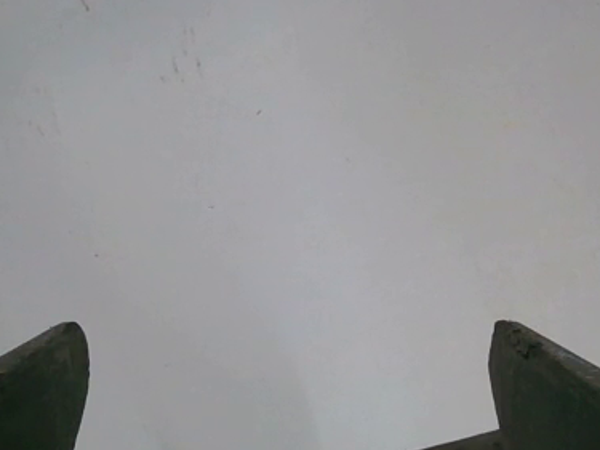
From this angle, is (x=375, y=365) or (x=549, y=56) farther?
(x=375, y=365)

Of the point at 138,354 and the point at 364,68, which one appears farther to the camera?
the point at 138,354

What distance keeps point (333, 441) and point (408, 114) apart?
0.644 ft

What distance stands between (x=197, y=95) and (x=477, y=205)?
17.0 cm

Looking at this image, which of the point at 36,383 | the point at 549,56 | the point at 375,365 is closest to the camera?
the point at 36,383

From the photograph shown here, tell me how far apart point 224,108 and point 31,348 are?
28.7cm

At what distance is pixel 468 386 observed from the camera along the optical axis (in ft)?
1.301

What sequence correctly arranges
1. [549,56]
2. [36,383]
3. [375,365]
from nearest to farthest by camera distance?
1. [36,383]
2. [549,56]
3. [375,365]

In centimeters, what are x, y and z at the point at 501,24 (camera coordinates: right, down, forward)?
(10.8, -10.7, 37.5)

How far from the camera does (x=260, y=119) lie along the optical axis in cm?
39.3

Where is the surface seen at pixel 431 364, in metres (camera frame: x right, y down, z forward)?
(0.076, 0.081, 0.397)

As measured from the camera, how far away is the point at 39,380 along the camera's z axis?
0.389 feet

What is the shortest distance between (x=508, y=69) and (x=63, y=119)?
25.4 centimetres

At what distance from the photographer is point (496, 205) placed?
15.13 inches

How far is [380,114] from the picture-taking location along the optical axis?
38.6 cm

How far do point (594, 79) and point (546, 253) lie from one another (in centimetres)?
9.7

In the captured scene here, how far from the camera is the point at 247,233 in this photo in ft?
1.313

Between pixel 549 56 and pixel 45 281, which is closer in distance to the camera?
pixel 549 56

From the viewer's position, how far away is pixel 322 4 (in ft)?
1.257

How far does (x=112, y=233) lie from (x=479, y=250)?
0.700ft

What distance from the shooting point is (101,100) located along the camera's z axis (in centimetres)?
40.1

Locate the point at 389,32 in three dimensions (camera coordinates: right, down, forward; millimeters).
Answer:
(49, -105, 381)

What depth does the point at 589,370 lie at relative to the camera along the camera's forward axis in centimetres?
10.9
